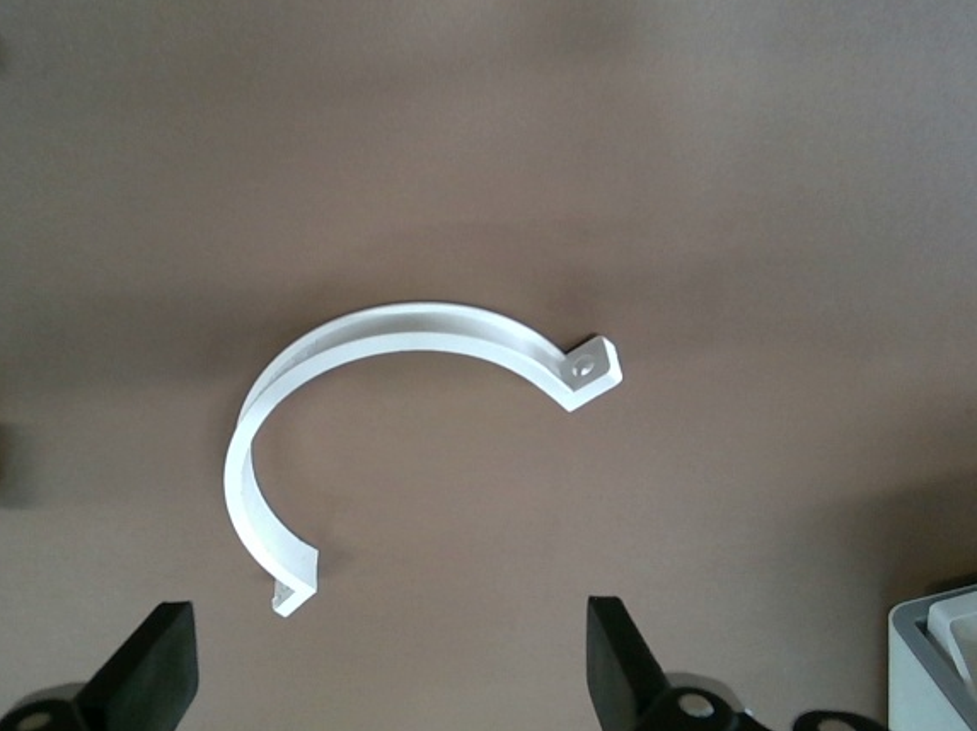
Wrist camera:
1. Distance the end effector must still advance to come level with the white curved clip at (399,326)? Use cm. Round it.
9 cm along the approach axis.
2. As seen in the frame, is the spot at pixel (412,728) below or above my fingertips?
In the frame, the spot at pixel (412,728) is below the fingertips.
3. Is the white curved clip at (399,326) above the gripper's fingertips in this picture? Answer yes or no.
Yes.
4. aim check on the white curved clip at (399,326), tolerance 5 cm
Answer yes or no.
No.
